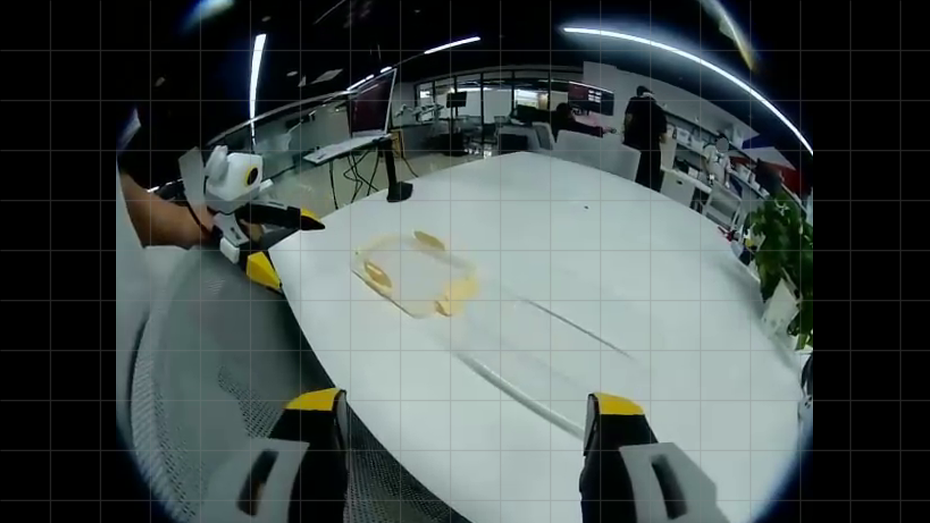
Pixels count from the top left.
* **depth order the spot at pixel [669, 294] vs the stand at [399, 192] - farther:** stand at [399, 192]
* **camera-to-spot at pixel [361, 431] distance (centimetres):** 15.7
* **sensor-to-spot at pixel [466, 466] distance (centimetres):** 13.2
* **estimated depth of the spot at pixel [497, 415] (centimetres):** 16.8
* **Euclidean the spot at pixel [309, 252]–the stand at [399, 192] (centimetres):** 26.2
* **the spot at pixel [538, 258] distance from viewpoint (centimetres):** 34.4
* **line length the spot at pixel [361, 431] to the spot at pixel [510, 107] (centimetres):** 429.7
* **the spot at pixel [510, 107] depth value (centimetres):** 335.2
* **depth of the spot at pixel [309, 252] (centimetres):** 38.9
